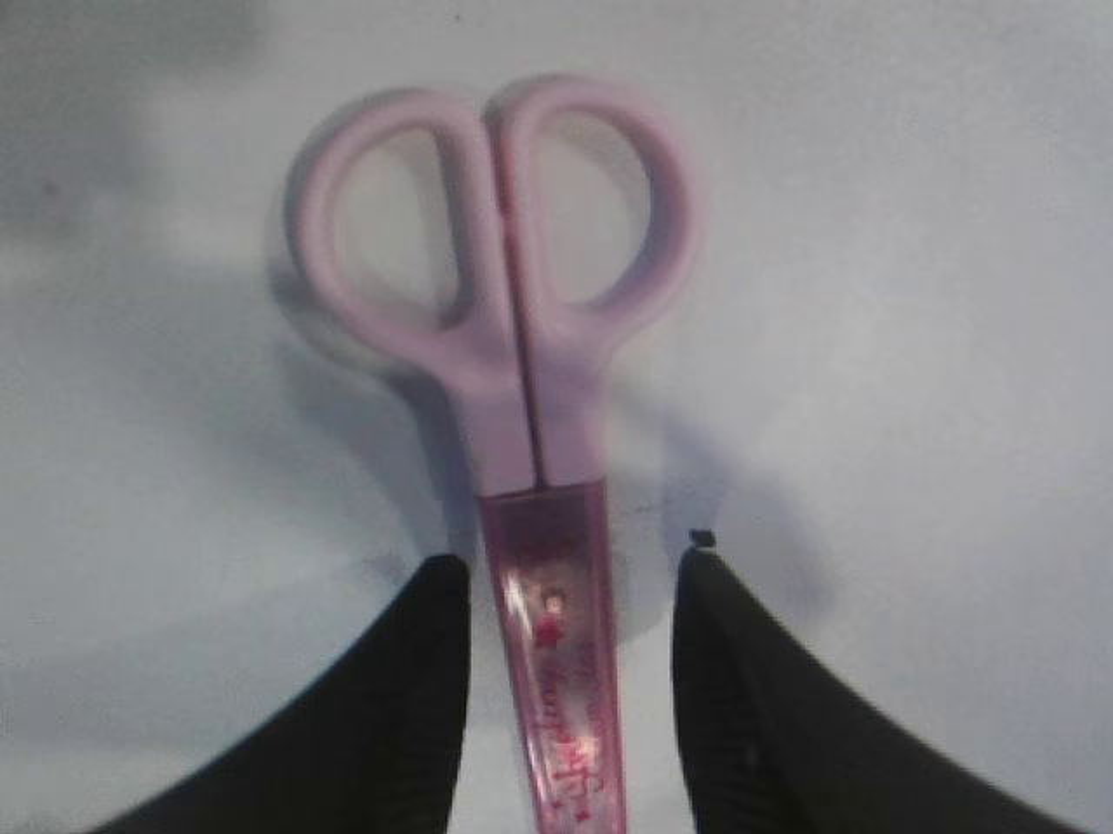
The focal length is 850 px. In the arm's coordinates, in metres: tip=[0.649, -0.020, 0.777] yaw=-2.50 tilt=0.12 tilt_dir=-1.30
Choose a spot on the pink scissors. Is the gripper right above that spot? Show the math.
Pink scissors: at (506, 348)
Where the gripper would land: (573, 608)
Gap right in the picture ≈ -0.010 m
Gap up in the picture ≈ 0.037 m
Picture right, in the arm's axes = (cos(yaw), sin(yaw)) = (cos(-2.50), sin(-2.50)) = (-0.801, -0.598)
Picture up, in the arm's axes = (-sin(yaw), cos(yaw)) = (0.598, -0.801)
Move = gap right * picture right + gap up * picture up = -0.010 * (-0.801, -0.598) + 0.037 * (0.598, -0.801) = (0.030, -0.024) m
Goal = tip + move = (0.649, -0.020) + (0.030, -0.024) = (0.679, -0.044) m
Length of the move = sqrt(0.030^2 + (-0.024)^2) = 0.038 m
Lined up (within 0.02 m)? 0.038 >= 0.02, so no
